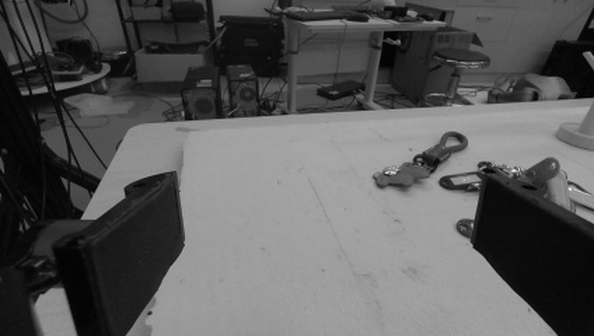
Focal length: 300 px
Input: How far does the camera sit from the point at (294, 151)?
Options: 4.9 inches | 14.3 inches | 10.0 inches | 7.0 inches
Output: 14.3 inches
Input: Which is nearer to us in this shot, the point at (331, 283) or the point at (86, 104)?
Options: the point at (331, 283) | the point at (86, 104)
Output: the point at (331, 283)
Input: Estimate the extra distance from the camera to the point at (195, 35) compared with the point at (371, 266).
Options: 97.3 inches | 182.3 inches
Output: 97.3 inches
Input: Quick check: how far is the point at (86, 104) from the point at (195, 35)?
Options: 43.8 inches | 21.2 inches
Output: 43.8 inches
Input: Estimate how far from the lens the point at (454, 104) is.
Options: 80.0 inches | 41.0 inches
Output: 80.0 inches
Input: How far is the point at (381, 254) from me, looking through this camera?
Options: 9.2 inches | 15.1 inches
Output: 9.2 inches
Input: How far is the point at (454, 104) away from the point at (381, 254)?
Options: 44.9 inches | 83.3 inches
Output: 83.3 inches
